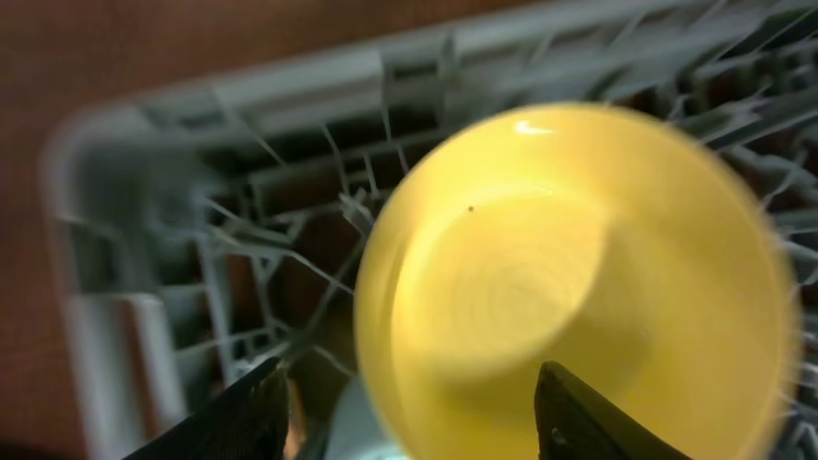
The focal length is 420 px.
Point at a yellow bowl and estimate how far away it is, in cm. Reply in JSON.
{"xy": [660, 298], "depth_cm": 14.9}
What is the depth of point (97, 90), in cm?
27.0
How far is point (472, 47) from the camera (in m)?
0.17
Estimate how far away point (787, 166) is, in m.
0.21
